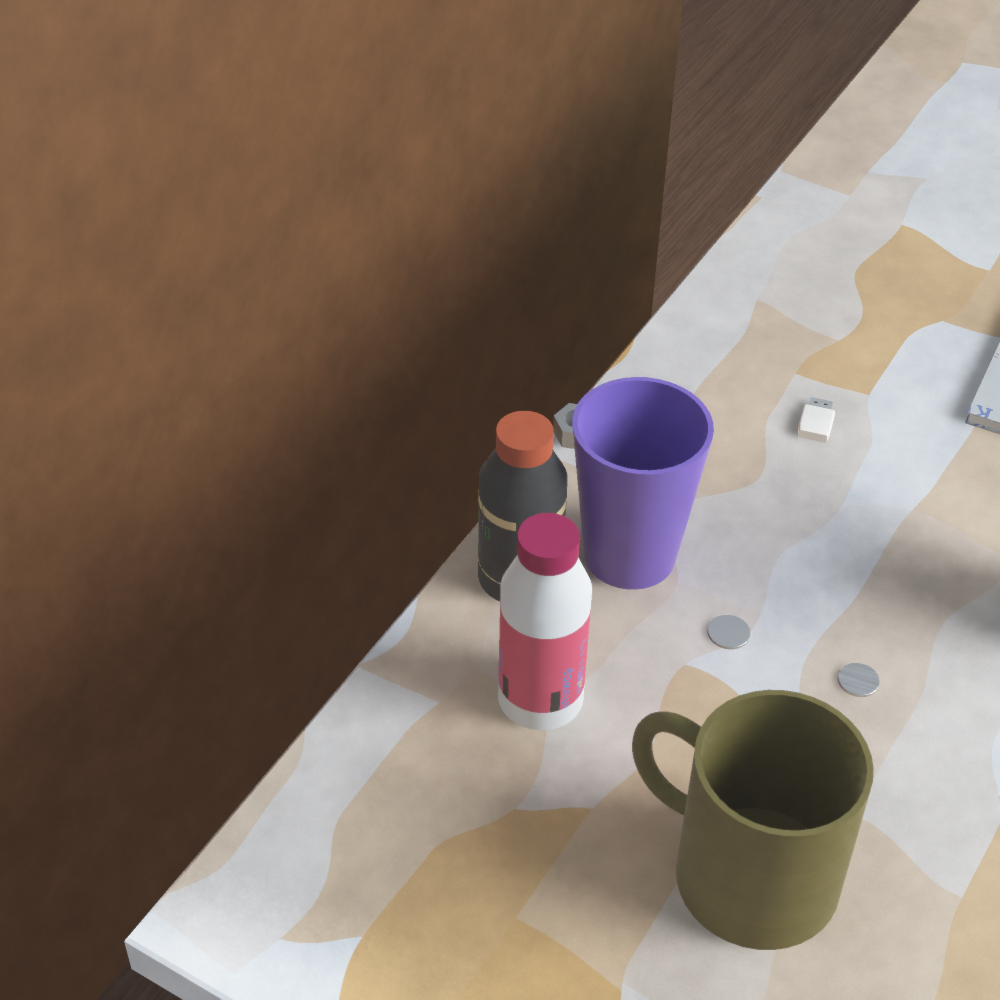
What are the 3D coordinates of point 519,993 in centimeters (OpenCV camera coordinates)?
(0.9, 23.0, 82.5)

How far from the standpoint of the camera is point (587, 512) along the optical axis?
3.179ft

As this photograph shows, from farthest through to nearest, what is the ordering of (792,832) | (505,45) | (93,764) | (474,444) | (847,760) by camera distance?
(474,444), (505,45), (93,764), (847,760), (792,832)

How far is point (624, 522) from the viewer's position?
3.123 ft

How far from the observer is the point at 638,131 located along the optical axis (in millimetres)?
1855

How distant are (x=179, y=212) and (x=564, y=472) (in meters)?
0.385

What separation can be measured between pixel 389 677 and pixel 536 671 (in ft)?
0.320

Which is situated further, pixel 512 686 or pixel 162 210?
pixel 162 210

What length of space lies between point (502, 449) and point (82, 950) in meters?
0.764

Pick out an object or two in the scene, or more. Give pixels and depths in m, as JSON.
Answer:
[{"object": "plug", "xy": [816, 420], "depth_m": 1.089}, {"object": "bottle", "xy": [516, 491], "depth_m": 0.931}]

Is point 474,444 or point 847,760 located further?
point 474,444

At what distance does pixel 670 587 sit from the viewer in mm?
1001

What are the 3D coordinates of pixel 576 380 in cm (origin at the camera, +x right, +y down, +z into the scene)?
(8.6, -13.4, 198.3)

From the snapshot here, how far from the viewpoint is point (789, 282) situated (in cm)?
119.3

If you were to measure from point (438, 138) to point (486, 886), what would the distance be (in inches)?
30.58

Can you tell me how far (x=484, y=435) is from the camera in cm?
180.7

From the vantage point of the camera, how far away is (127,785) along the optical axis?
4.688 ft

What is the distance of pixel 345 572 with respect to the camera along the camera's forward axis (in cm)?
163.9
